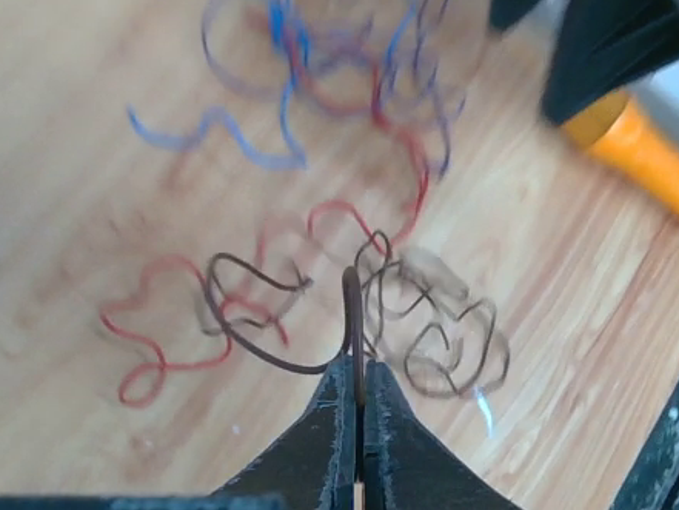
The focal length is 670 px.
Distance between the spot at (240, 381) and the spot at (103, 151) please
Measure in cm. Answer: 16.7
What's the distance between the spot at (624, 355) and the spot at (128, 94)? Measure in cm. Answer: 37.7
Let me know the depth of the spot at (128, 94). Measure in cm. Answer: 43.6
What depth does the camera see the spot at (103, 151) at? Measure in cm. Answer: 42.6
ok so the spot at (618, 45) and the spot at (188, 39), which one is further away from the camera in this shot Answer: spot at (188, 39)
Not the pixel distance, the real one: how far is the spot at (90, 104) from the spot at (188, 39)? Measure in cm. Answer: 7.7
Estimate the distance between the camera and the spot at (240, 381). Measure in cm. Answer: 41.0
